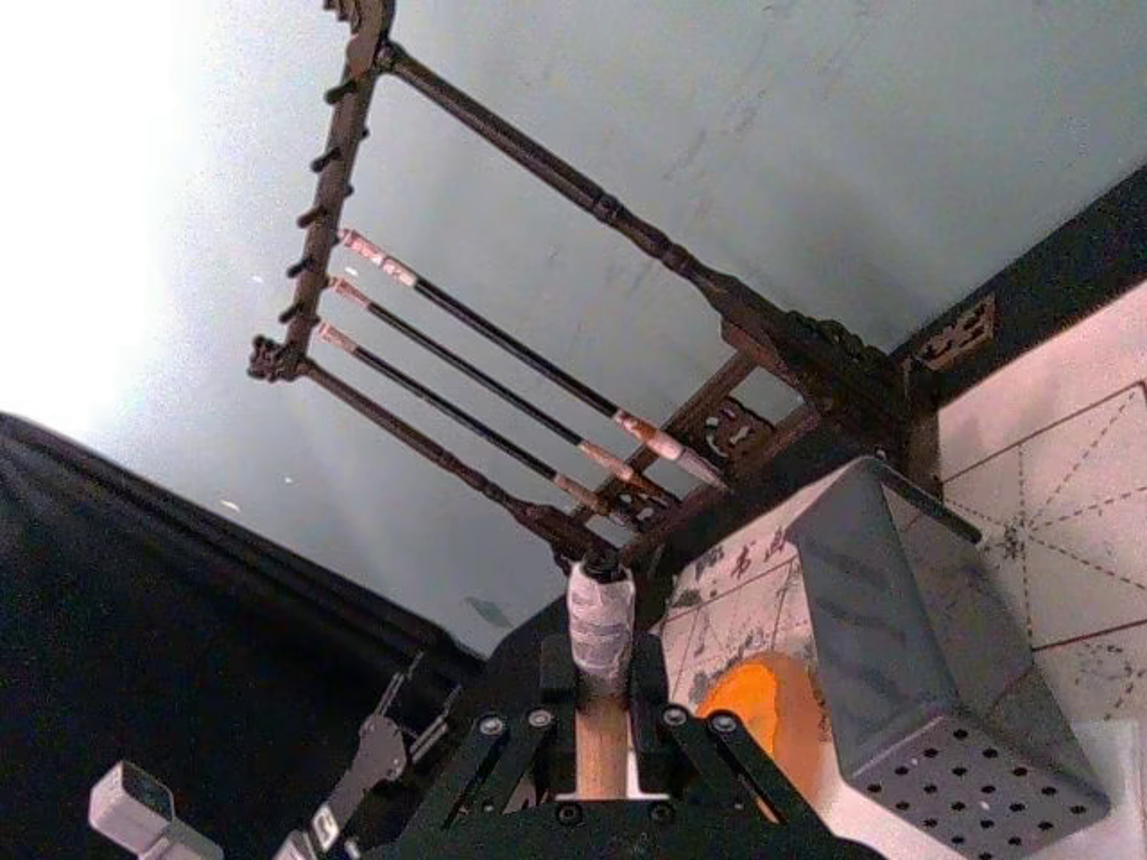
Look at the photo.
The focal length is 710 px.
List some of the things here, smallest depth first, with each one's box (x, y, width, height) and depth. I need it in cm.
1. gray metal box: [789, 459, 320, 401], 17.9 cm
2. orange object: [697, 652, 133, 154], 32.4 cm
3. dark wooden brush rack: [249, 0, 685, 563], 34.6 cm
4. black curtain: [0, 416, 482, 444], 98.0 cm

